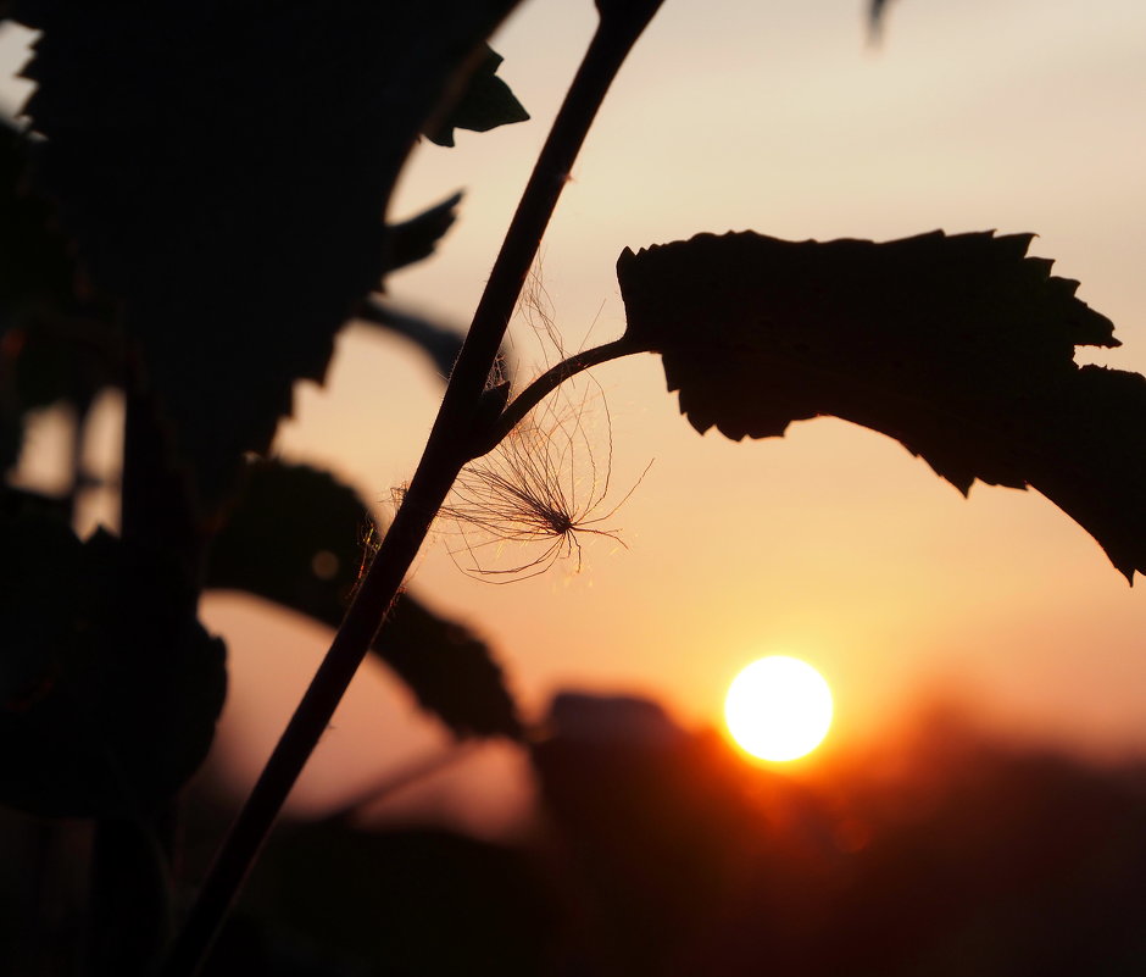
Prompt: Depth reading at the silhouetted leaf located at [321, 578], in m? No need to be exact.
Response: 0.22

